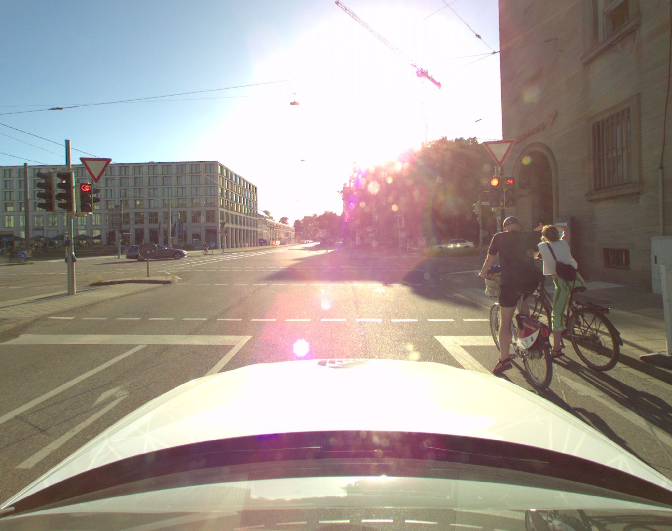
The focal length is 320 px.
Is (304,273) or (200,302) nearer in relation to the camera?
(200,302)

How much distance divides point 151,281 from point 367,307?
8.63 meters

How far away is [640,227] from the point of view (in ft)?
25.4

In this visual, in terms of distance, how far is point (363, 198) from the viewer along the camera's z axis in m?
45.3

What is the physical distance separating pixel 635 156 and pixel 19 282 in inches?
867

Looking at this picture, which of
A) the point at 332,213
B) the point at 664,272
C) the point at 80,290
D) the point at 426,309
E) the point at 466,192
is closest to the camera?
the point at 664,272

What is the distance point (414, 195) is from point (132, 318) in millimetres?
39986

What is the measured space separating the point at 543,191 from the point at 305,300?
11.6 meters

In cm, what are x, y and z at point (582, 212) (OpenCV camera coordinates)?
(764, -163, 962)

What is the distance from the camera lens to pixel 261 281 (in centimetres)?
1238

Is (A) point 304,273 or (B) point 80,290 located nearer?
(B) point 80,290

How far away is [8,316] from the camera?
22.1 feet

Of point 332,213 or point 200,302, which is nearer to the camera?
point 200,302

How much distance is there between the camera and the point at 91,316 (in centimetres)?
677

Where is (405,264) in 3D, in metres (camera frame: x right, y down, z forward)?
(4.24, -0.10, 19.43)

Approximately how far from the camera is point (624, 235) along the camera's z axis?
8240 mm

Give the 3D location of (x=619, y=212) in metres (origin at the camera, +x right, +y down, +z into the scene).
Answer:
(7.61, -1.41, 8.31)

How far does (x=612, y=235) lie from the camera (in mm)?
8607

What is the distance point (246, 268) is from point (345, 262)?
672cm

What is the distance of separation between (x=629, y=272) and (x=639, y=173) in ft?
8.23

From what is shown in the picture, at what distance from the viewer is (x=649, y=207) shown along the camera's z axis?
7.49 metres

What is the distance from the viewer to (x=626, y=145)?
7.82 metres

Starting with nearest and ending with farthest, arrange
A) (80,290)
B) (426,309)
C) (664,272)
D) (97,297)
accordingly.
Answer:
1. (664,272)
2. (426,309)
3. (97,297)
4. (80,290)
